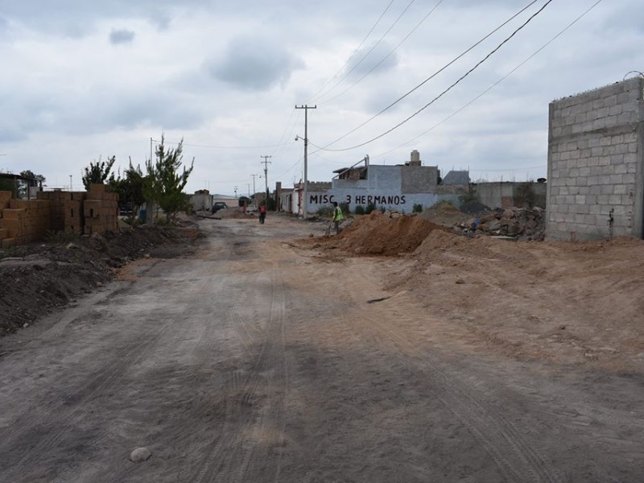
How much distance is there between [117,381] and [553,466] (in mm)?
4366

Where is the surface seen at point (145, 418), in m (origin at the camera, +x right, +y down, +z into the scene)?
(-1.58, 1.58, 4.80)

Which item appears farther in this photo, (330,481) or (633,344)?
(633,344)

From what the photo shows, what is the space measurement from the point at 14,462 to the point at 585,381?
5.28m

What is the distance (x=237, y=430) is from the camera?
4.52 m

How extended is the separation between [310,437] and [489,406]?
176cm

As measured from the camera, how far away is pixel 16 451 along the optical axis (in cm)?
421

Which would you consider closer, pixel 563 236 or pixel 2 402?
pixel 2 402

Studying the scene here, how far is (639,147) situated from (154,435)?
11656 mm

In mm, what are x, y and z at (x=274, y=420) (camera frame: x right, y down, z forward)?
(-420, 1570, 4719)

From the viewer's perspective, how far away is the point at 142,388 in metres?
5.60

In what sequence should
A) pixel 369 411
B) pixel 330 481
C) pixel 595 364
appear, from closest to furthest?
1. pixel 330 481
2. pixel 369 411
3. pixel 595 364

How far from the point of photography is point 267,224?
4262 cm

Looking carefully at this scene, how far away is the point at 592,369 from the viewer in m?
5.98

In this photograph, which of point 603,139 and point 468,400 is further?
point 603,139

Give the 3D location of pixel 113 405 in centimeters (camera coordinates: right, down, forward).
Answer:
(-200, 157, 515)

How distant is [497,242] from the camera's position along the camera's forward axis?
14.7m

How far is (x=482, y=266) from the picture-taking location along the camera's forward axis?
39.9 ft

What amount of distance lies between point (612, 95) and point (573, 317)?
722 centimetres

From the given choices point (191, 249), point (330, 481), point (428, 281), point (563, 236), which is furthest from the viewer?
point (191, 249)

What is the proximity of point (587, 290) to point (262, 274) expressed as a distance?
8542 millimetres

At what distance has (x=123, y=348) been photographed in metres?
7.18

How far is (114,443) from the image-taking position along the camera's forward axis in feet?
14.1
